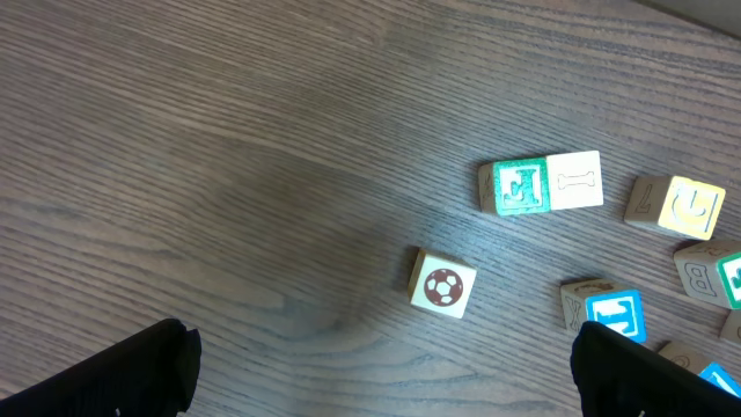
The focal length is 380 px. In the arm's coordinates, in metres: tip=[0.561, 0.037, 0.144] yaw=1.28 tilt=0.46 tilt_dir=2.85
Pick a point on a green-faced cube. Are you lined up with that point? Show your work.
Green-faced cube: pixel (709, 262)
Where the gripper would land: (369, 262)
Offset right in the image ≈ 0.195 m
Offset up in the image ≈ 0.007 m
Image right, in the arm's axes = (cos(yaw), sin(yaw)) = (cos(1.28), sin(1.28)) = (0.287, 0.958)
Image up, in the arm's axes = (-sin(yaw), cos(yaw)) = (-0.958, 0.287)
Move = offset right × image right + offset up × image up = 0.195 × (0.287, 0.958) + 0.007 × (-0.958, 0.287) = (0.049, 0.189) m
New position = tip + move = (0.561, 0.037) + (0.049, 0.189) = (0.610, 0.226) m
Length of the move = √(0.049² + 0.189²) = 0.195 m
Lined up (within 0.02 m)? 0.195 ≥ 0.02, so no
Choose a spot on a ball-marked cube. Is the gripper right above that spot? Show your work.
Ball-marked cube: pixel (441, 283)
Where the gripper would land: (369, 262)
Offset right in the image ≈ 0.041 m
Offset up in the image ≈ -0.007 m
Image right, in the arm's axes = (cos(yaw), sin(yaw)) = (cos(1.28), sin(1.28)) = (0.287, 0.958)
Image up, in the arm's axes = (-sin(yaw), cos(yaw)) = (-0.958, 0.287)
Move = offset right × image right + offset up × image up = 0.041 × (0.287, 0.958) + (-0.007) × (-0.958, 0.287) = (0.018, 0.037) m
New position = tip + move = (0.561, 0.037) + (0.018, 0.037) = (0.579, 0.074) m
Length of the move = √(0.018² + 0.037²) = 0.041 m
Lined up (within 0.02 m)? 0.041 ≥ 0.02, so no
